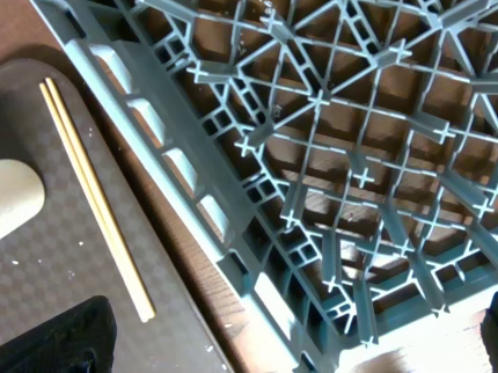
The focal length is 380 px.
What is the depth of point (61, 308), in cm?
38.7
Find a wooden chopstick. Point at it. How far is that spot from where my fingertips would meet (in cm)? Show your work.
Where the fingertips would meet: at (292, 327), depth ~ 9.5 cm
Wooden chopstick: at (56, 104), depth ~ 32.6 cm
Ahead = object depth - fingertip depth = 32.6 - 9.5 = 23.1 cm
Right of the fingertips ~ -20.7 cm
Down from the fingertips ~ -10.9 cm
Straight-line distance = sqrt(ahead**2 + right**2 + down**2) = sqrt(23.1**2 + (-20.7)**2 + (-10.9)**2) = 32.9 cm
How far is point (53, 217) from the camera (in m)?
0.359
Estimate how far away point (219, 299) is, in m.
0.371
